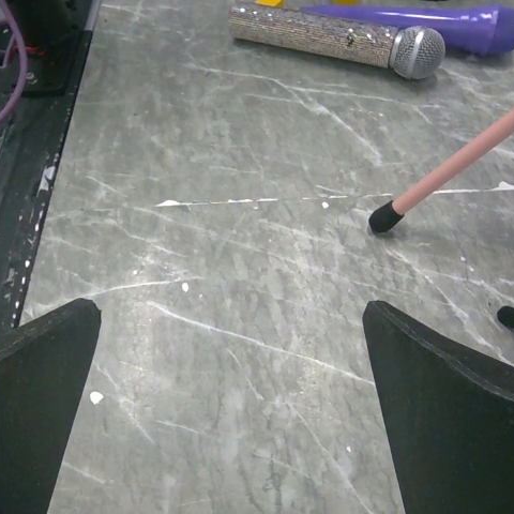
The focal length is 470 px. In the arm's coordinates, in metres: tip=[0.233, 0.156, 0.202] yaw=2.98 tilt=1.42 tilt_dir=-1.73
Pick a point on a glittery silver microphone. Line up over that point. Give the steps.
Glittery silver microphone: pixel (405, 50)
Going straight down, the gripper lands at: (257, 432)
Gap right in the image: about 0.153 m
Gap up in the image: about 0.346 m
Image right, in the arm's axes = (cos(yaw), sin(yaw)) = (cos(2.98), sin(2.98)) = (-0.987, 0.161)
Image up, in the arm's axes = (-sin(yaw), cos(yaw)) = (-0.161, -0.987)
Move = gap right * image right + gap up * image up = 0.153 * (-0.987, 0.161) + 0.346 * (-0.161, -0.987) = (-0.207, -0.317) m
Target = tip + move = (0.233, 0.156) + (-0.207, -0.317) = (0.026, -0.161) m
Distance to move = sqrt((-0.207)^2 + (-0.317)^2) = 0.379 m
Already lined up (within 0.02 m)? 0.379 >= 0.02, so no
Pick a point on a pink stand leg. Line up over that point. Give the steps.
Pink stand leg: pixel (386, 213)
Going straight down, the gripper lands at: (257, 432)
Gap right in the image: about 0.108 m
Gap up in the image: about 0.164 m
Image right, in the arm's axes = (cos(yaw), sin(yaw)) = (cos(2.98), sin(2.98)) = (-0.987, 0.161)
Image up, in the arm's axes = (-sin(yaw), cos(yaw)) = (-0.161, -0.987)
Move = gap right * image right + gap up * image up = 0.108 * (-0.987, 0.161) + 0.164 * (-0.161, -0.987) = (-0.133, -0.144) m
Target = tip + move = (0.233, 0.156) + (-0.133, -0.144) = (0.100, 0.012) m
Distance to move = sqrt((-0.133)^2 + (-0.144)^2) = 0.196 m
Already lined up (within 0.02 m)? 0.196 >= 0.02, so no
